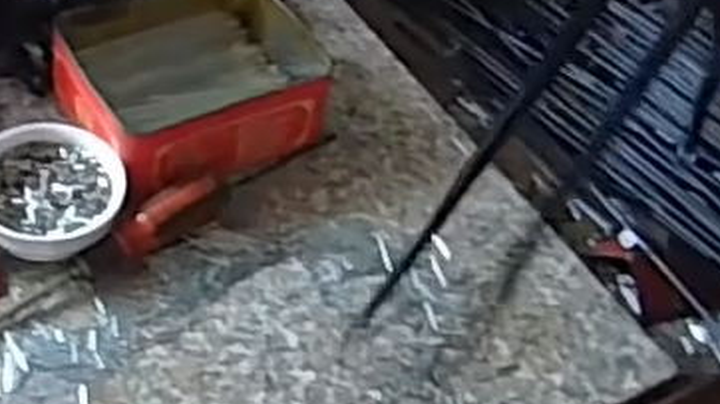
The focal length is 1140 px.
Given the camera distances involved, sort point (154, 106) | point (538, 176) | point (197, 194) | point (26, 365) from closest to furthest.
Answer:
point (26, 365), point (197, 194), point (154, 106), point (538, 176)

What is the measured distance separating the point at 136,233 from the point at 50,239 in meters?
0.040

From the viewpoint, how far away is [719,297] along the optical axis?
1.982ft

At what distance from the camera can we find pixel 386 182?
0.606m

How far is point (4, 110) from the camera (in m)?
0.593

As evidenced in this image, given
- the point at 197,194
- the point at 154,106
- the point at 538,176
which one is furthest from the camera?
the point at 538,176

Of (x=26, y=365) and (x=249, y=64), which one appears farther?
(x=249, y=64)

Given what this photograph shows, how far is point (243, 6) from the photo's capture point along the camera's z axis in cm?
63.4

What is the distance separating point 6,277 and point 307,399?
0.488ft

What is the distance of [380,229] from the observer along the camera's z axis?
1.912 ft

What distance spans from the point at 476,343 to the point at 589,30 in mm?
236

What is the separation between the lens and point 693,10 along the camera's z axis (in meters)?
0.676

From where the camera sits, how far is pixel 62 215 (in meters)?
0.528

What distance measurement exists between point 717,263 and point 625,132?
9.5cm

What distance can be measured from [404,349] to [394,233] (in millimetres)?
69

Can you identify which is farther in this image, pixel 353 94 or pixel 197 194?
pixel 353 94

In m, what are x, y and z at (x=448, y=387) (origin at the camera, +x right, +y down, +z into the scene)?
(0.039, 0.082, 0.528)

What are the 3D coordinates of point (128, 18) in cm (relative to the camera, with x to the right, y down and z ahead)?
(-12.5, -9.9, 60.5)

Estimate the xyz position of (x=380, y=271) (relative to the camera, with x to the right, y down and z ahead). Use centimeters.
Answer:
(0.9, 3.3, 56.4)

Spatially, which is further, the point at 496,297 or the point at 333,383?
the point at 496,297

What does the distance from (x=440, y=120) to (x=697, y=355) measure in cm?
17.7

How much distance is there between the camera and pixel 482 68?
2.303 feet

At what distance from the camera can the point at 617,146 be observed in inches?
25.93
